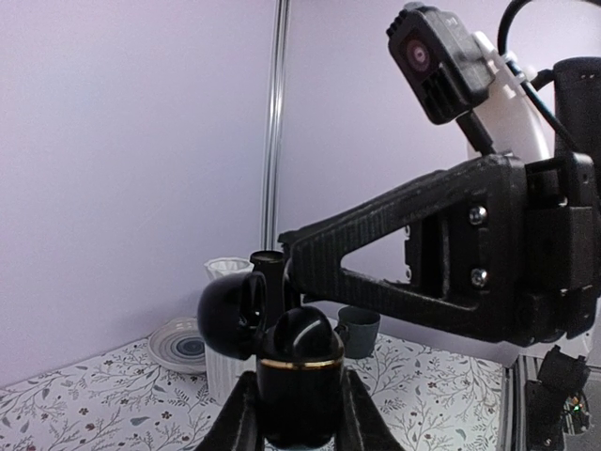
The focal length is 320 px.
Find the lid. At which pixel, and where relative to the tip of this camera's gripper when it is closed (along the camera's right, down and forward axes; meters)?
[231, 315], offset (-0.019, -0.026, -0.008)

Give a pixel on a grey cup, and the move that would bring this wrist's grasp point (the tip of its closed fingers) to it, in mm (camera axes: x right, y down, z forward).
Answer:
(359, 332), offset (122, 167, 509)

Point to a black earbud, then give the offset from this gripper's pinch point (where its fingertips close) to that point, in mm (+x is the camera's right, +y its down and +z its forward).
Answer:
(303, 334), offset (1, -25, -20)

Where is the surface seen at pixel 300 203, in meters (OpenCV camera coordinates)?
(0.009, -0.050, 0.881)

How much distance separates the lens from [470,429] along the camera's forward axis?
391 millimetres

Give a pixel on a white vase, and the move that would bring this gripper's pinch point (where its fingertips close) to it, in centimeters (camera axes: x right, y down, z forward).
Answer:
(223, 376), offset (-11.3, 18.6, 35.1)

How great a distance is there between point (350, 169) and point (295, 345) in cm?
74.5

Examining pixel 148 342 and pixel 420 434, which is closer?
pixel 420 434

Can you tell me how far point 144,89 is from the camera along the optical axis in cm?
55.3

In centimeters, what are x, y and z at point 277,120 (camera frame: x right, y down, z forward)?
(-5.7, -28.6, 88.0)

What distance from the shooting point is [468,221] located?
99mm

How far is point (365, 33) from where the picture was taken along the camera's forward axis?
71.0 centimetres

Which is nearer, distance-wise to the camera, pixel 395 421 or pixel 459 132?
pixel 395 421

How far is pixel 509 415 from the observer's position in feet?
1.325

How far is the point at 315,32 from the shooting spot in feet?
2.581

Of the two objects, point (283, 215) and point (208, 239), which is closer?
point (208, 239)

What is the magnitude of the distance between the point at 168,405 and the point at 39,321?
0.916 feet

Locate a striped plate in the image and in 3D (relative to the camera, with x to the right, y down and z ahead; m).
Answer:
[178, 343], at (-0.249, 0.256, 0.609)

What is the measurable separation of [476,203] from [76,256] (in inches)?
24.09

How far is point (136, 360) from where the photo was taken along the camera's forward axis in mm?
540

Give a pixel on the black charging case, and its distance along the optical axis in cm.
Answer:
(301, 399), 6.8 cm

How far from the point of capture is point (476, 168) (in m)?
0.093
